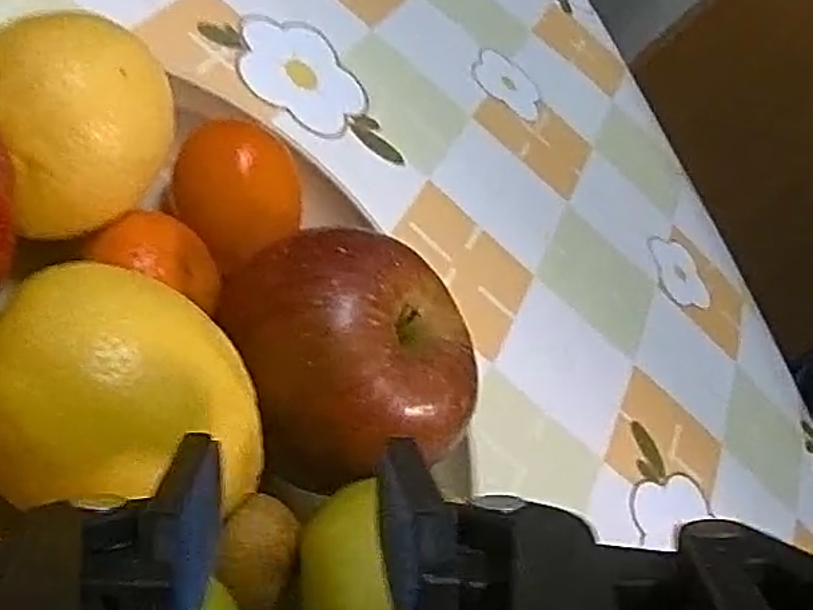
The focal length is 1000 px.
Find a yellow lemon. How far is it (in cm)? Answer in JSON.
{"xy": [80, 102], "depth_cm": 21.7}
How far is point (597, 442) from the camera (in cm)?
33.4
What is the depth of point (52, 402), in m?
0.18
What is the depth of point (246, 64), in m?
0.35
